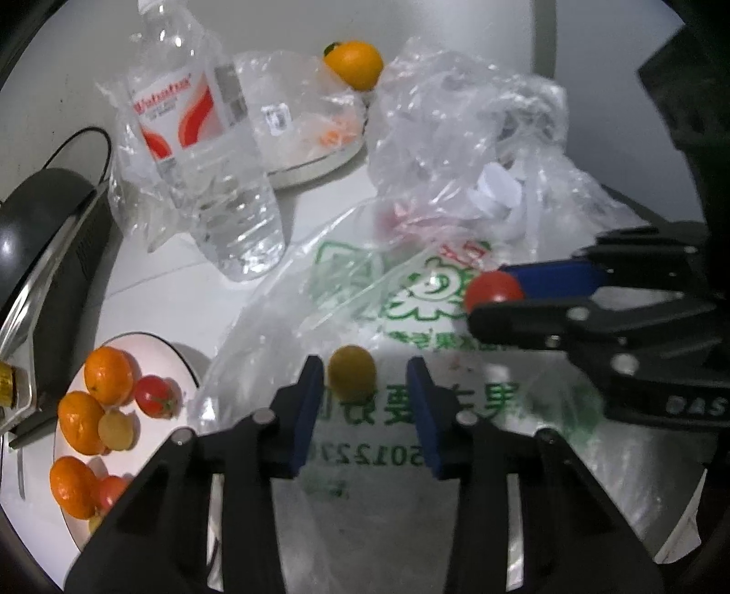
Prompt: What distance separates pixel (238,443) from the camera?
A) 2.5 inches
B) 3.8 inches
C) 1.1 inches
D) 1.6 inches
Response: A) 2.5 inches

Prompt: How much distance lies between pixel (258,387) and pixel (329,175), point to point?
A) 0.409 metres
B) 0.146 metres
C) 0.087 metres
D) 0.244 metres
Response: D) 0.244 metres

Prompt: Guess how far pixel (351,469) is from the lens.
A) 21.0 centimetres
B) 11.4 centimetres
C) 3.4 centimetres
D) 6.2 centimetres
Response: B) 11.4 centimetres

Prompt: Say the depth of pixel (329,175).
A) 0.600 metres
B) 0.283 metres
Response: B) 0.283 metres

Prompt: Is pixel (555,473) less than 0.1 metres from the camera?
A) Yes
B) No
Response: A) Yes

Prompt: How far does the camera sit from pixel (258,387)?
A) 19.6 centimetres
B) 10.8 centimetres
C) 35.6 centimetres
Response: B) 10.8 centimetres

